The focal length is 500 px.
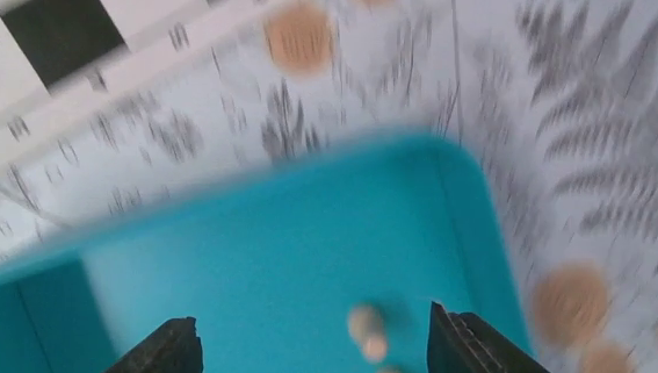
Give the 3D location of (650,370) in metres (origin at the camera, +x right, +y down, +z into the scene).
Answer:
(0.156, 0.089, 0.247)

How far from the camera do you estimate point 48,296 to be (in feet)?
0.677

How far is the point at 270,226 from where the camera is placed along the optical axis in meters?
0.213

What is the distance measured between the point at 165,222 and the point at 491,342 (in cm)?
15.9

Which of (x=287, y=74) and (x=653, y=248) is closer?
(x=287, y=74)

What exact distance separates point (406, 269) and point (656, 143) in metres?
0.128

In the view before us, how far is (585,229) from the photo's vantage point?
0.762 feet

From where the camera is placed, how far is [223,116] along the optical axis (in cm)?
20.5

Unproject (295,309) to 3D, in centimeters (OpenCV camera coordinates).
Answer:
(-1.5, 5.4, 22.0)

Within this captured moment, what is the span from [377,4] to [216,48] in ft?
0.228

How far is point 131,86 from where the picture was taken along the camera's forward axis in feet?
0.648

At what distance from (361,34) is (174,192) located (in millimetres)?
102

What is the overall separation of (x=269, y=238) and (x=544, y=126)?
131mm

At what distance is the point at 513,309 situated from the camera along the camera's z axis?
19.0 cm

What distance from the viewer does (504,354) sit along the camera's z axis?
0.075 m

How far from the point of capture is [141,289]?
211 millimetres

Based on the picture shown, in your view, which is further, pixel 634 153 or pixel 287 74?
pixel 634 153

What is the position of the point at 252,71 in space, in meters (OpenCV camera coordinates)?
(-0.032, -0.048, 0.204)

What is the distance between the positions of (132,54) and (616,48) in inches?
8.19

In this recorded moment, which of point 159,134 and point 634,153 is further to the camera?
point 634,153

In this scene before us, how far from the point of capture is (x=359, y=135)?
0.213 m
